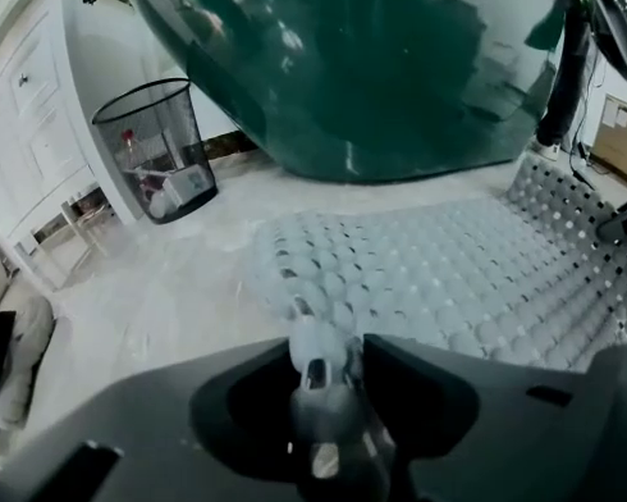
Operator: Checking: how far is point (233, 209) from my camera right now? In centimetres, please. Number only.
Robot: 36.8
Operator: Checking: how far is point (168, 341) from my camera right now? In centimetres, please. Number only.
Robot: 18.1
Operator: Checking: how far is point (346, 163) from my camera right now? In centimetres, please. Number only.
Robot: 31.5
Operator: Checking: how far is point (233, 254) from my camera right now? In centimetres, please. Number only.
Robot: 26.5
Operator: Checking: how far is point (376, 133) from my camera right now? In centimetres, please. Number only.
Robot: 26.3
